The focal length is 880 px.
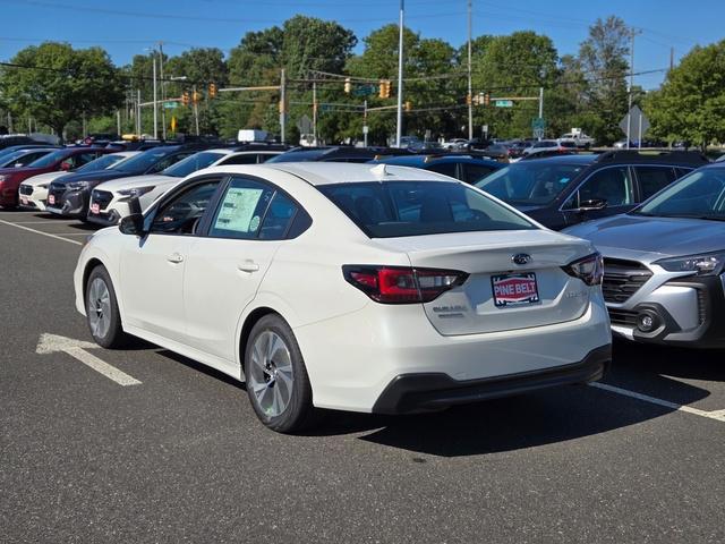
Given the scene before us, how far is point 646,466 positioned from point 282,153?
14507mm

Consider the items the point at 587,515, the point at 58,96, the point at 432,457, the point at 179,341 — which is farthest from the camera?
the point at 58,96

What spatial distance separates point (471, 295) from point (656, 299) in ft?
7.53

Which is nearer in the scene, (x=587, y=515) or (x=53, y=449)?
(x=587, y=515)

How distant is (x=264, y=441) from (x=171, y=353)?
2363 mm

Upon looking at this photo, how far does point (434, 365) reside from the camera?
14.7 feet

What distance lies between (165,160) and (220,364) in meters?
13.5

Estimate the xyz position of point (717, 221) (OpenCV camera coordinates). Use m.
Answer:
(2.88, -0.41, 7.14)

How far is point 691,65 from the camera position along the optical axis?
5000 cm

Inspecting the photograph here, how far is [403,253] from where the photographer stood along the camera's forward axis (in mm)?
4512

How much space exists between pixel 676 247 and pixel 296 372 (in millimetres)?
3246

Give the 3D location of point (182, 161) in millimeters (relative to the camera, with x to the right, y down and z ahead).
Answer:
(-3521, -2166, 17266)

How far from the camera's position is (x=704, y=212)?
24.8ft

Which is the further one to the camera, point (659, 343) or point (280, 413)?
point (659, 343)

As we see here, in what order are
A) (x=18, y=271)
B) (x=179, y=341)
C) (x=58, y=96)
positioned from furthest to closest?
(x=58, y=96) → (x=18, y=271) → (x=179, y=341)

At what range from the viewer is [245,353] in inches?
211

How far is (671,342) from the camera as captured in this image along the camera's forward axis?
249 inches

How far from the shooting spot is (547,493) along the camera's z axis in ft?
14.0

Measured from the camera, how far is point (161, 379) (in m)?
6.31

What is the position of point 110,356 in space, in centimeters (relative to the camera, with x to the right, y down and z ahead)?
(-200, 67, 698)

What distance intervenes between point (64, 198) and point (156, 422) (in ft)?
41.9

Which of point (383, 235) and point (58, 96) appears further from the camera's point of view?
point (58, 96)

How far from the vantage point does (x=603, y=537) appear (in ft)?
12.5
